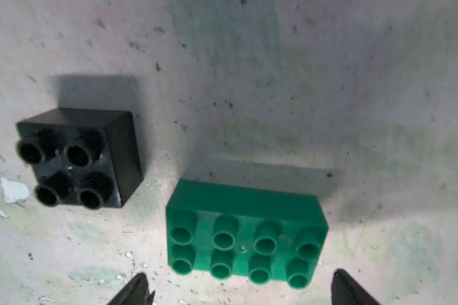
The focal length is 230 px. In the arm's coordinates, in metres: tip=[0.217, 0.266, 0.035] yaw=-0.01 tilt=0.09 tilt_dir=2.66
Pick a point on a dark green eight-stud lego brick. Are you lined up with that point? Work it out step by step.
Dark green eight-stud lego brick: pixel (245, 235)
Spot straight below the gripper: (237, 271)
Error right in the image ≈ 0.003 m
Error up in the image ≈ 0.019 m
Image right, in the arm's axes = (cos(yaw), sin(yaw)) = (cos(-0.01), sin(-0.01)) = (1.000, -0.010)
Image up, in the arm's axes = (-sin(yaw), cos(yaw)) = (0.010, 1.000)
Move = error right · image right + error up · image up = 0.003 · (1.000, -0.010) + 0.019 · (0.010, 1.000) = (0.003, 0.019) m
Goal = tip + move = (0.217, 0.266) + (0.003, 0.019) = (0.220, 0.285) m
Distance to move = √(0.003² + 0.019²) = 0.019 m
Lined up (within 0.02 m)? 0.019 < 0.02, so yes
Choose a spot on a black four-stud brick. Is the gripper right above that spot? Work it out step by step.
Black four-stud brick: pixel (77, 158)
Spot straight below the gripper: (237, 271)
Error right in the image ≈ -0.058 m
Error up in the image ≈ 0.050 m
Image right, in the arm's axes = (cos(yaw), sin(yaw)) = (cos(-0.01), sin(-0.01)) = (1.000, -0.010)
Image up, in the arm's axes = (-sin(yaw), cos(yaw)) = (0.010, 1.000)
Move = error right · image right + error up · image up = -0.058 · (1.000, -0.010) + 0.050 · (0.010, 1.000) = (-0.058, 0.051) m
Goal = tip + move = (0.217, 0.266) + (-0.058, 0.051) = (0.159, 0.317) m
Distance to move = √((-0.058)² + 0.051²) = 0.077 m
Lined up (within 0.02 m)? 0.077 ≥ 0.02, so no
